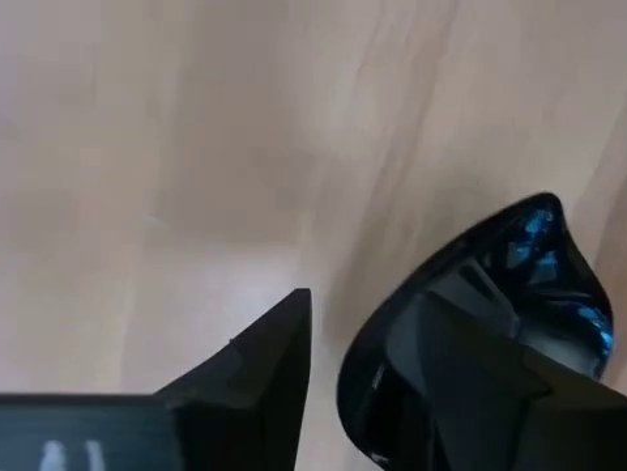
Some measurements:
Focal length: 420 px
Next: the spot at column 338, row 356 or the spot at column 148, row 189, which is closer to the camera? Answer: The spot at column 148, row 189 sits closer.
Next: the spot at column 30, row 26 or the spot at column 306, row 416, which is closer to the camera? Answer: The spot at column 30, row 26 sits closer.
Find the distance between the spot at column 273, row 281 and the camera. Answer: Roughly 13.0 centimeters.
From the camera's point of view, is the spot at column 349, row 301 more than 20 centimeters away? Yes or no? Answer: No.
